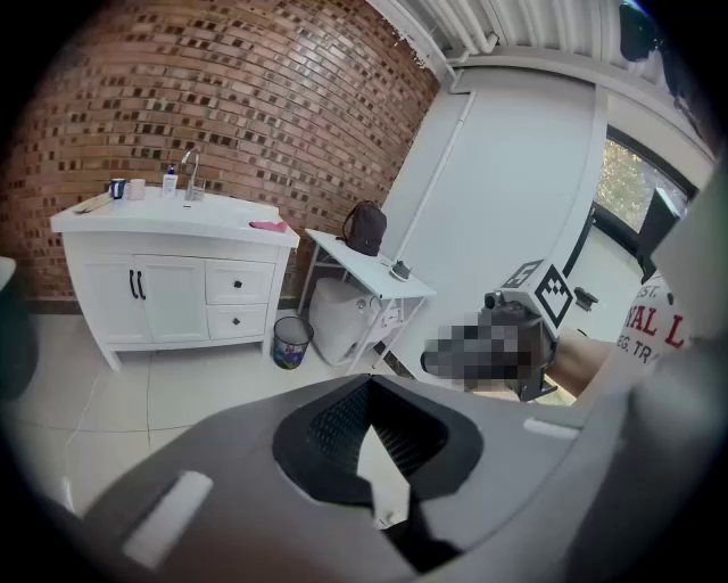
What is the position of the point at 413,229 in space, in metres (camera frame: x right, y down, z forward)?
(0.364, -0.474, 1.295)

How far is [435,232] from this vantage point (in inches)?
46.22

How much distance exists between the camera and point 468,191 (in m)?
0.998

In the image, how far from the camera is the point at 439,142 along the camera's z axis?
1.110 m

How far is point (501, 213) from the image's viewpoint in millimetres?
860

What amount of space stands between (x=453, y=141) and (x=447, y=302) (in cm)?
125.9

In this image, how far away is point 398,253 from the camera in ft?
4.485

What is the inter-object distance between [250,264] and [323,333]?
64.1 centimetres

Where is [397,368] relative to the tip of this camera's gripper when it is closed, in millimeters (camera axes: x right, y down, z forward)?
(240, 601, 1224)

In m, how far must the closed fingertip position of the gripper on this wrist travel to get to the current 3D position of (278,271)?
0.787

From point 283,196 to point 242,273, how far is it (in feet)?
2.079

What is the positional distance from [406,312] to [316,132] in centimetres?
133.1

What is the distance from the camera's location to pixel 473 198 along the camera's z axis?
975mm

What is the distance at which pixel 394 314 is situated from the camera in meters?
1.006

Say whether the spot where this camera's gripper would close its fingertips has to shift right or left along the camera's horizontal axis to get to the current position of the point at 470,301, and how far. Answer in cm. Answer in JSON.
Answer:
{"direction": "right", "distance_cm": 64.5}

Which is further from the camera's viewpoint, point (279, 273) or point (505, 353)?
point (279, 273)

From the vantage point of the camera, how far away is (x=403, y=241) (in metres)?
1.339

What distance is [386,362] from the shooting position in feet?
4.614

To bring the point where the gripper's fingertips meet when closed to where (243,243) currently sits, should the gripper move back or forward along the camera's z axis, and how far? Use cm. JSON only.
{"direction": "forward", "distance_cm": 48.1}

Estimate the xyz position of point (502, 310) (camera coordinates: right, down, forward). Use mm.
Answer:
(163, 25, 176)

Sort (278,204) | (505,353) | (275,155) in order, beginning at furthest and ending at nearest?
(278,204) > (275,155) > (505,353)

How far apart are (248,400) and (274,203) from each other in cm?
117.6

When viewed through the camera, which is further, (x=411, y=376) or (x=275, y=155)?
(x=411, y=376)

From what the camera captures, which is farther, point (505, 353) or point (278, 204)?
point (278, 204)

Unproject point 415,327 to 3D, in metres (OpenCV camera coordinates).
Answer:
(0.363, 0.288, 1.250)

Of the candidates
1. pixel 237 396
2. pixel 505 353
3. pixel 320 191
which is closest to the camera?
pixel 505 353

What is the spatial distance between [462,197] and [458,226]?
0.214 meters
